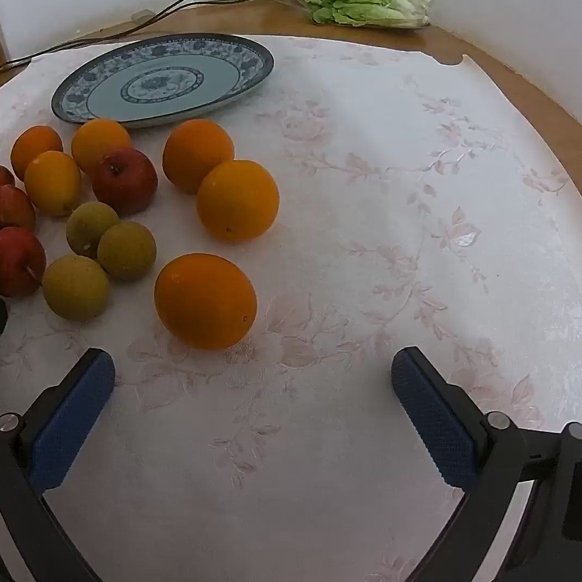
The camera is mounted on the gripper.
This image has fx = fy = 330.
To grasp the orange near (203, 295), the gripper must open about 3.5 cm.
In this photo, of the blue patterned plate near (172, 78) and the white flowered cloth near (272, 464), the more distant one is the blue patterned plate.
